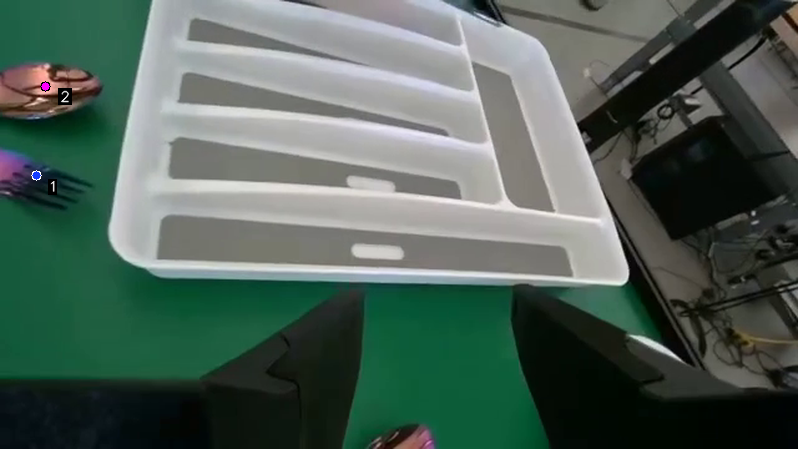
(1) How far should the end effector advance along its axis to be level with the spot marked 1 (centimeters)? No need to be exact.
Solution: 12 centimetres
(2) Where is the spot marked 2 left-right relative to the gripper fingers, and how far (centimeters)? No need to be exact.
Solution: 22 centimetres to the left
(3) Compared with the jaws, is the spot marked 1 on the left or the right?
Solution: Left
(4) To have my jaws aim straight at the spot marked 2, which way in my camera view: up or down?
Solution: Up
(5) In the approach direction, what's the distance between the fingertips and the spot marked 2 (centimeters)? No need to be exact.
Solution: 15 centimetres
